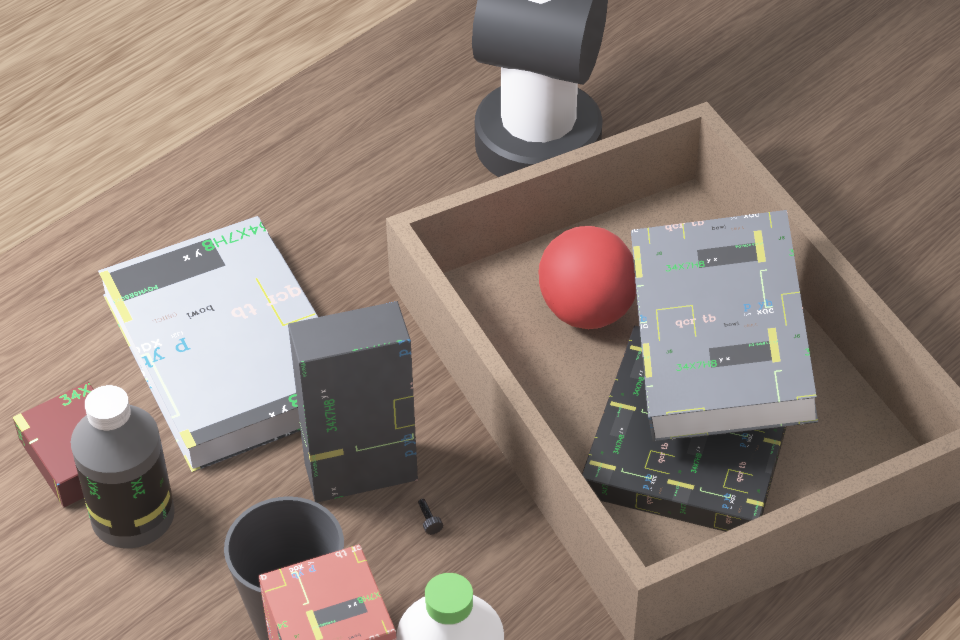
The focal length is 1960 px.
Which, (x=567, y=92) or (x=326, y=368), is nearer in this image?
(x=326, y=368)

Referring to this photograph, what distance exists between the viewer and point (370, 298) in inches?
63.47

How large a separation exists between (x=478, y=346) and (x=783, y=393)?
0.756ft

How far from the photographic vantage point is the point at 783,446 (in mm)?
1502

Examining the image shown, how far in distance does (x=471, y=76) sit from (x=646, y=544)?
54.0cm

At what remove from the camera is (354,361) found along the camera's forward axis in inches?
53.81

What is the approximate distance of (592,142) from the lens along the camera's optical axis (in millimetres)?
1688

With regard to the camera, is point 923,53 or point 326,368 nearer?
point 326,368

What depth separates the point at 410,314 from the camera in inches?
62.99

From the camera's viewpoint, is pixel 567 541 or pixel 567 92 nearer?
pixel 567 541

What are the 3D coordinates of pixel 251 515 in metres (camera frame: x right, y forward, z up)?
(-0.158, 1.355, -0.135)

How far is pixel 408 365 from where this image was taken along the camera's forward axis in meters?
1.39

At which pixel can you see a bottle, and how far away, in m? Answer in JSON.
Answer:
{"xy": [122, 470], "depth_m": 1.380}

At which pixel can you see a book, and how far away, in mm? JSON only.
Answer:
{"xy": [722, 327], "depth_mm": 1463}

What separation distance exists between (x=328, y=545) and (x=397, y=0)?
1.78m

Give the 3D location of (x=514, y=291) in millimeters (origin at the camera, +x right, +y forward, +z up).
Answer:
(28, 1612, 23)

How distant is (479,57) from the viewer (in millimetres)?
1625

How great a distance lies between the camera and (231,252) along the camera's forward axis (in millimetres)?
1607

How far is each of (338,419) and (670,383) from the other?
0.24m
